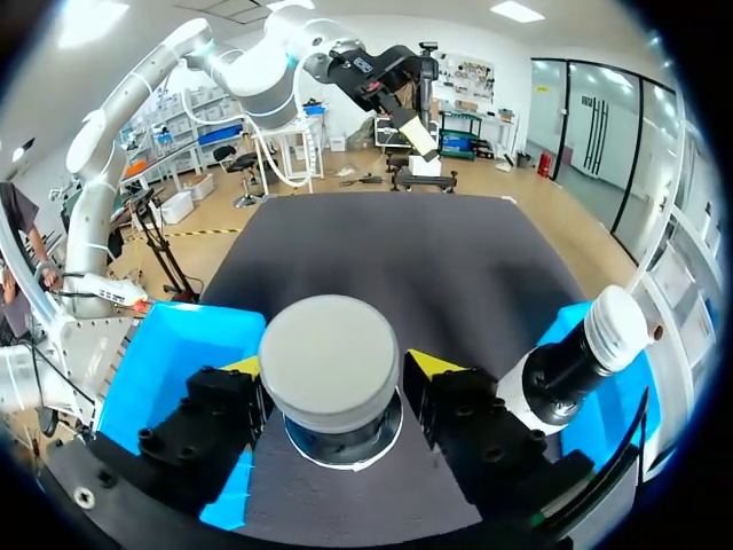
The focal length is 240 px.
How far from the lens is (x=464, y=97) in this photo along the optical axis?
2.991 meters

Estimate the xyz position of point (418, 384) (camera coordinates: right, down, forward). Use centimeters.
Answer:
(2.7, 4.8, 9.0)

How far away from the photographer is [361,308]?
73 millimetres

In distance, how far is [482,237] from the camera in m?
0.428

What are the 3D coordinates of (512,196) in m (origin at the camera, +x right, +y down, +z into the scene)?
(1.830, -0.824, 2.261)

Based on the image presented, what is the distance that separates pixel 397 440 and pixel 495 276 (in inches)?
11.49

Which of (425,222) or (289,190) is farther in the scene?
(289,190)

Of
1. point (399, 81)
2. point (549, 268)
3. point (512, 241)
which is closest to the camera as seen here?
point (399, 81)

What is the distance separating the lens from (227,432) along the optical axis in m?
0.054

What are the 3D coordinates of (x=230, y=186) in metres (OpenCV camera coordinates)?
(-1.539, -1.033, 2.657)

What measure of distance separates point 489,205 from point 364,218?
0.331 meters

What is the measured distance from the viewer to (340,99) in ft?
10.228

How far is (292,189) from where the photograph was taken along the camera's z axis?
96.53 inches

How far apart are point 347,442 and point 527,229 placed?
0.574 metres

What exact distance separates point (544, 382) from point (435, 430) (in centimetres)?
8.3

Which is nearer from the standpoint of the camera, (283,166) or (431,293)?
(431,293)

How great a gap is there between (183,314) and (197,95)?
14.945 ft

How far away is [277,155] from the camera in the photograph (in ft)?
10.659

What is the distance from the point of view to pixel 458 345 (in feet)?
0.873

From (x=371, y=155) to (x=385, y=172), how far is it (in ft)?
2.413

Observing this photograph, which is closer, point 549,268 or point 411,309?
point 411,309

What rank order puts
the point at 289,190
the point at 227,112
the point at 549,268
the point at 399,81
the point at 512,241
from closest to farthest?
the point at 399,81 → the point at 549,268 → the point at 512,241 → the point at 289,190 → the point at 227,112

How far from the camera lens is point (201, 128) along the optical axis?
320.8 cm
